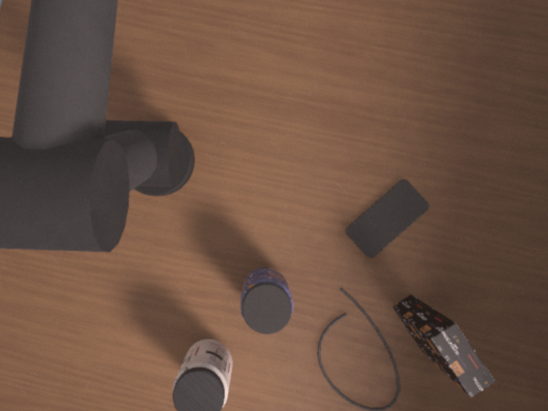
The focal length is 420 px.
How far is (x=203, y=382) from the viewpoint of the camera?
2.104 ft

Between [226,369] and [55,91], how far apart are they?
51.6 centimetres

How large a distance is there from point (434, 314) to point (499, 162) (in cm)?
31.3

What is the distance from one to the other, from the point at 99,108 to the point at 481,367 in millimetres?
589

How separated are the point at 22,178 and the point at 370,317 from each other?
62.8 cm

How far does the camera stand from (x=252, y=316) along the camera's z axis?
643 mm

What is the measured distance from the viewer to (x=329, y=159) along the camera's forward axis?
77.7 cm

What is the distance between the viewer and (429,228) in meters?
0.785

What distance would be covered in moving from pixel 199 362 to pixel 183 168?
12.47 inches

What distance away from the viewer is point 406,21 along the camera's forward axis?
77.7cm

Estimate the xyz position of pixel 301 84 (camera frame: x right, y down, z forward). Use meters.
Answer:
(0.049, -0.223, 0.772)

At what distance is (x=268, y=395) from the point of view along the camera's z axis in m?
0.781

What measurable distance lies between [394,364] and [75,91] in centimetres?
68.8

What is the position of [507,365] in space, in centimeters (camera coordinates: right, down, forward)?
(40.4, 27.7, 79.5)

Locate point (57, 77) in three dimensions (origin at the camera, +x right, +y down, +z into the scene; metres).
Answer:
(-0.185, -0.110, 0.342)

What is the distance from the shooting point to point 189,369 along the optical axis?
649 millimetres

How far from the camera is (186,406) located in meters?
0.641

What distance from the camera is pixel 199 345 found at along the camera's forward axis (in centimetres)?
74.1
